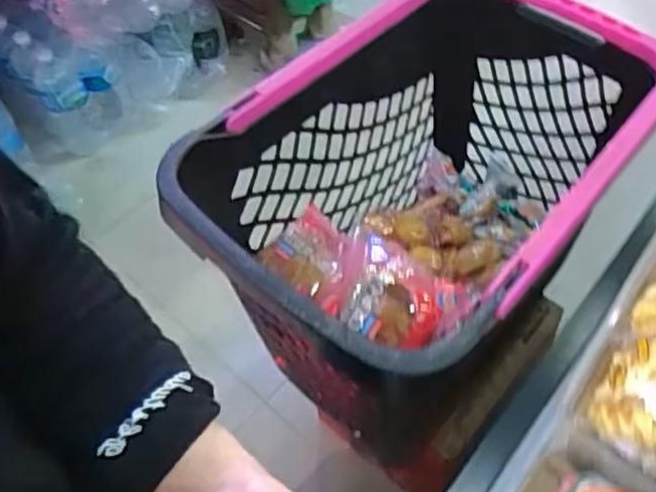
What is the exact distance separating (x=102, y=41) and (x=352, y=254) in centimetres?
107.2

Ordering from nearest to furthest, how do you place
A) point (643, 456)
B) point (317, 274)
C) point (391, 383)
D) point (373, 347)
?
point (643, 456), point (373, 347), point (317, 274), point (391, 383)

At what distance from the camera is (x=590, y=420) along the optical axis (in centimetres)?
47.1

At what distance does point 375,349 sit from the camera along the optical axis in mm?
549

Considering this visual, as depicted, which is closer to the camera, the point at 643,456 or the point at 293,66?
the point at 643,456

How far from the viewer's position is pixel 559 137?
95.2 cm

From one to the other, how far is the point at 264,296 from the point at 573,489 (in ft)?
0.960

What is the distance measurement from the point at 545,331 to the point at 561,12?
0.525 m

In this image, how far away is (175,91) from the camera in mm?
1861

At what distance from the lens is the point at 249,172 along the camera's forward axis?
2.587 feet

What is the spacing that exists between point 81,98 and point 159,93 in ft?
0.658

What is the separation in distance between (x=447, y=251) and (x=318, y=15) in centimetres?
131.8

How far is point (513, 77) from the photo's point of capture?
0.950 metres

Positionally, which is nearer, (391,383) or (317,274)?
(317,274)

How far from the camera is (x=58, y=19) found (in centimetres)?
160.3

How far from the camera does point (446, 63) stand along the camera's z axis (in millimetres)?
1006

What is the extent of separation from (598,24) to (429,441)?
0.668m

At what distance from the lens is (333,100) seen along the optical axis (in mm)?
826

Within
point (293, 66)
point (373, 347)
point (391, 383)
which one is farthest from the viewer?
point (391, 383)

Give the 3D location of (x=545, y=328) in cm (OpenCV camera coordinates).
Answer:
(36.6, 13.6, 105.8)

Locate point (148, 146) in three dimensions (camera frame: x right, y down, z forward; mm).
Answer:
(-501, -296, 1902)

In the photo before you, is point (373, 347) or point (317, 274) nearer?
point (373, 347)

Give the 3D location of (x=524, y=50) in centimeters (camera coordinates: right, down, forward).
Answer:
(29.4, -29.1, 89.8)
